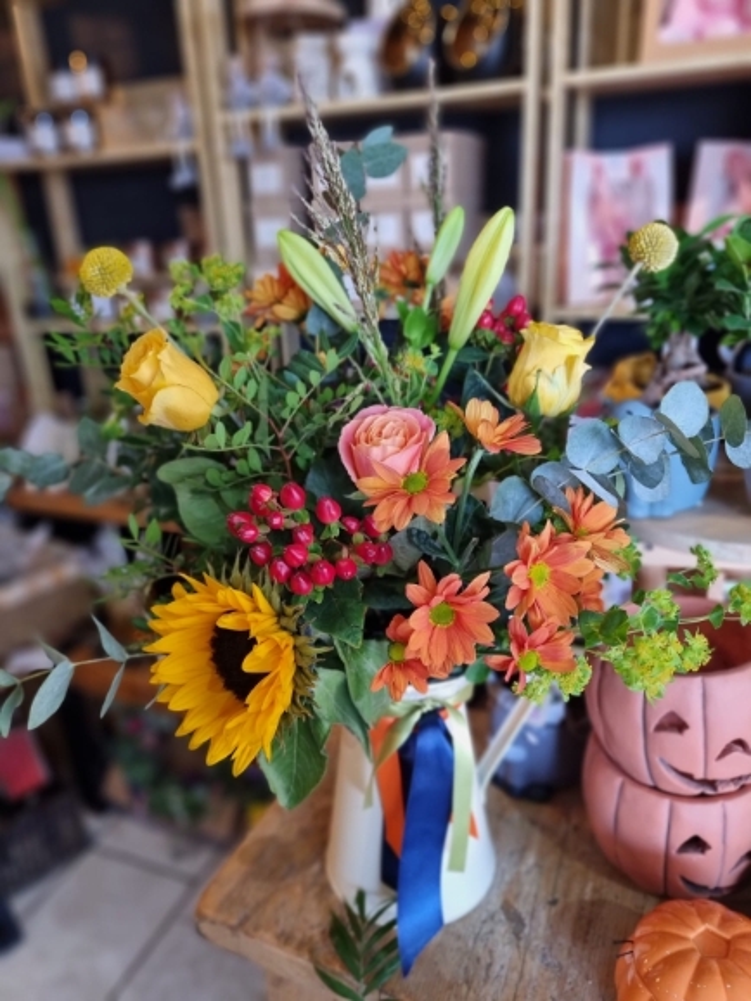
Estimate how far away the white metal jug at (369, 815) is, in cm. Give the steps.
Edge pixels: (434, 683), (381, 906)
Physical size ≈ 20.6 cm
Size in the image = √((434 - 381)² + (906 - 683)²) = 229 px
Focal length ≈ 760 px
Depth = focal length · physical size / size in the image = 760 · 20.6 / 229 = 68.4 cm
